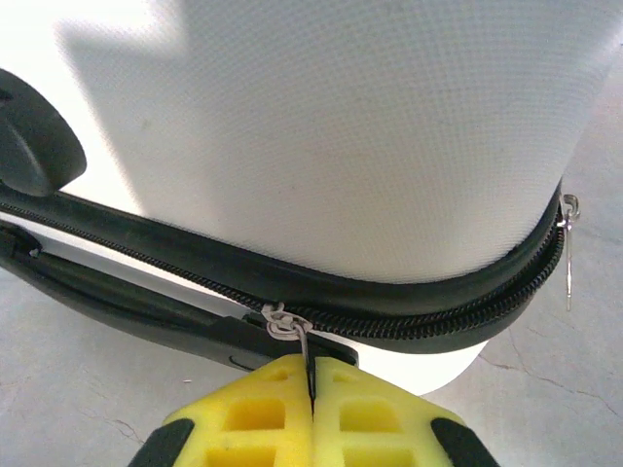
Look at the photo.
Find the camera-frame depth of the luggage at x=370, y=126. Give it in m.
0.067 m
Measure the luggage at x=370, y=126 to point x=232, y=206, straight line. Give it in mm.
39 mm
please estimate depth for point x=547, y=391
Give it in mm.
200 mm
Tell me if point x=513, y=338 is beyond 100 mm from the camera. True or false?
True
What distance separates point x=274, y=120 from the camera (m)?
0.070 m
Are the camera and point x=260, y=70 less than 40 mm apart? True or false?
False
